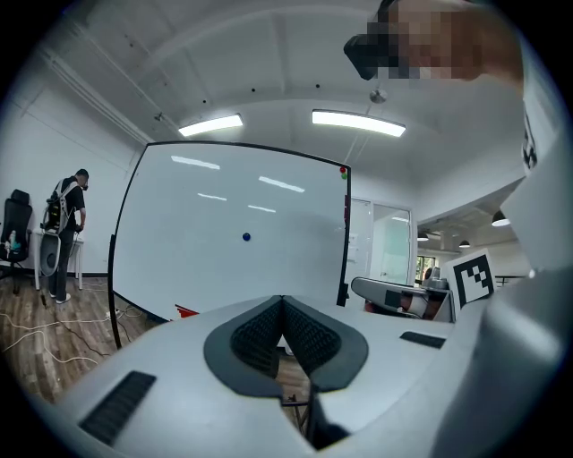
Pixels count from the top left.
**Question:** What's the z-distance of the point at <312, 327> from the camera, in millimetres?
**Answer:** Roughly 73mm.

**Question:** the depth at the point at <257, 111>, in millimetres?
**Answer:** Maybe 1950mm.

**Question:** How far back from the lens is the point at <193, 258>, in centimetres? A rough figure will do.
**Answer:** Maybe 47cm.

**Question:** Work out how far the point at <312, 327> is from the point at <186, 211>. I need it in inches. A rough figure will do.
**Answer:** About 24in.

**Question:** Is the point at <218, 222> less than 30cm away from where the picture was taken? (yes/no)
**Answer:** no

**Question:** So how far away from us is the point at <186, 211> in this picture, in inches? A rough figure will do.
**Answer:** Its depth is about 19in.

